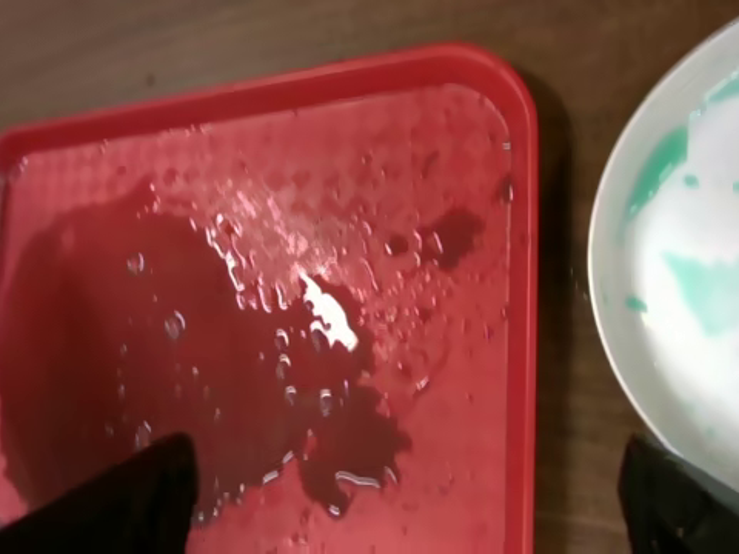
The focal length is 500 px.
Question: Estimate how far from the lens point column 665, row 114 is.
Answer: 17.2 centimeters.

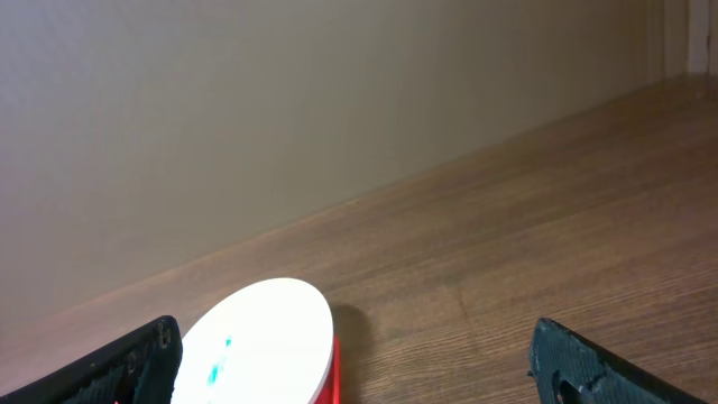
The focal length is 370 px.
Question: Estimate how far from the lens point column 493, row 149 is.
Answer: 59.2 centimeters.

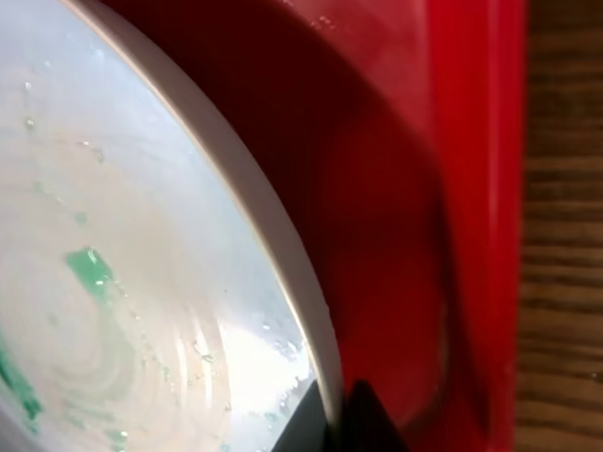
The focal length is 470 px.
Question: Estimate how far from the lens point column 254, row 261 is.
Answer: 9.3 centimeters.

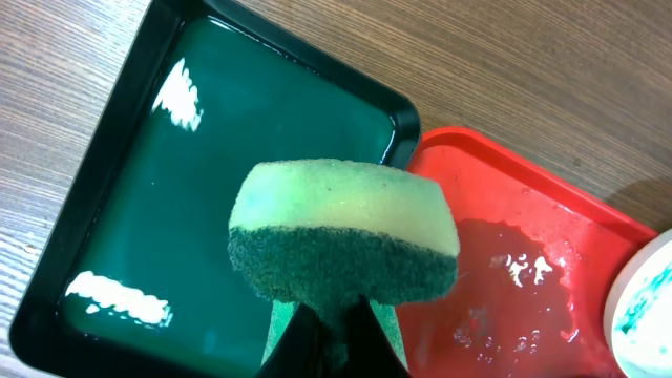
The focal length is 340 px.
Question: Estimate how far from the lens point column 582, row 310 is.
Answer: 31.8 centimeters.

